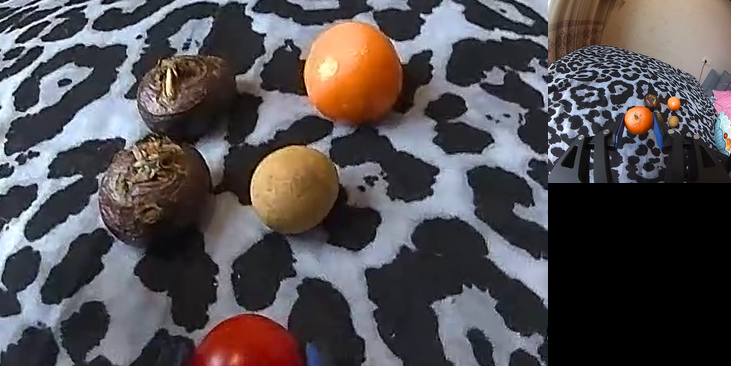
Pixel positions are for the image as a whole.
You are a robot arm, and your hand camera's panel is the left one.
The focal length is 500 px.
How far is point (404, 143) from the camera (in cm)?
17.1
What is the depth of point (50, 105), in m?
0.236
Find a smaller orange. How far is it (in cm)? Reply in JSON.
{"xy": [354, 72], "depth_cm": 16.5}
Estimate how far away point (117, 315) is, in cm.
15.4
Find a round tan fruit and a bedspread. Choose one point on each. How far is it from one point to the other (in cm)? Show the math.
Round tan fruit: pixel (294, 190), depth ≈ 14.5 cm
Bedspread: pixel (528, 203), depth ≈ 14.3 cm
Offset across the image ≈ 7.8 cm
Depth offset = 14.5 - 14.3 = 0.2 cm
Total distance = sqrt(offset across the image^2 + depth offset^2) = sqrt(7.8^2 + 0.2^2) = 7.8 cm
